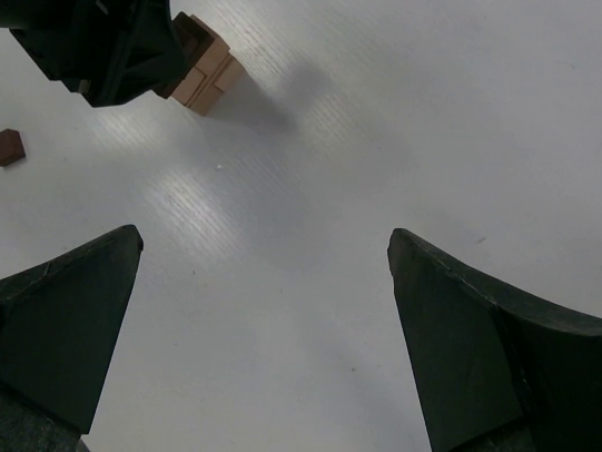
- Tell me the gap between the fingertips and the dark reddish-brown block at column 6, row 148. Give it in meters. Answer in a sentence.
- Distance from the claw tips to the dark reddish-brown block at column 6, row 148 is estimated at 0.402 m.
